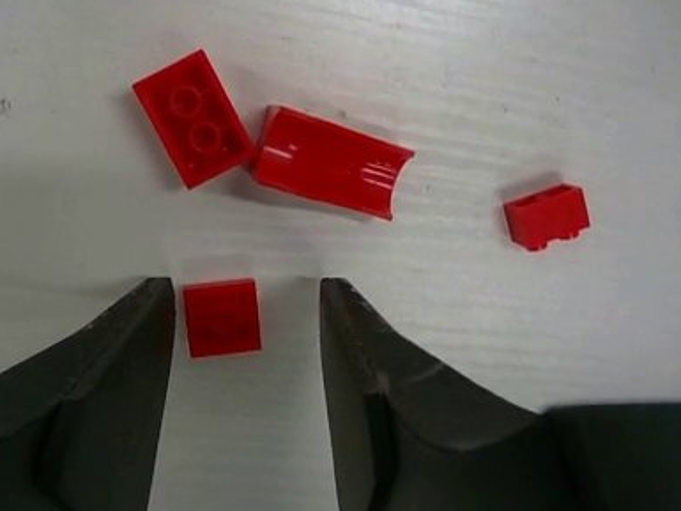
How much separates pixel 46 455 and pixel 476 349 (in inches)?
4.71

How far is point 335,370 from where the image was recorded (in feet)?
0.375

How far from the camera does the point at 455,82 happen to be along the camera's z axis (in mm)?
154

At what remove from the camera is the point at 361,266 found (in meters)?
0.159

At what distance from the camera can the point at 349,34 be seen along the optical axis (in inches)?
5.76

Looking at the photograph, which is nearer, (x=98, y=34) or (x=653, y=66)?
(x=98, y=34)

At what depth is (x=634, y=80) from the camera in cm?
16.2

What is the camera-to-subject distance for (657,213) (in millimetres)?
171

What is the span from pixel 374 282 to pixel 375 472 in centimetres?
8.8

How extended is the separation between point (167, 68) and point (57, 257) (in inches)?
1.89

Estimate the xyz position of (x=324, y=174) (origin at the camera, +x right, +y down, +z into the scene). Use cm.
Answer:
(-0.3, -1.7, 14.2)

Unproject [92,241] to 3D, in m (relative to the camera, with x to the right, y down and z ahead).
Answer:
(-0.053, -0.003, 0.145)

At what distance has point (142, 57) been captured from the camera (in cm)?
13.9

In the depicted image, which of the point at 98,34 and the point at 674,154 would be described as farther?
the point at 674,154

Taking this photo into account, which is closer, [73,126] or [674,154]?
[73,126]

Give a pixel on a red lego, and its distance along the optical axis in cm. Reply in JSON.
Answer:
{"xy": [221, 319], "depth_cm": 15.2}

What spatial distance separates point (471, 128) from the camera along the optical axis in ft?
0.514

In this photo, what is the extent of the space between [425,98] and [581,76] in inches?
1.45
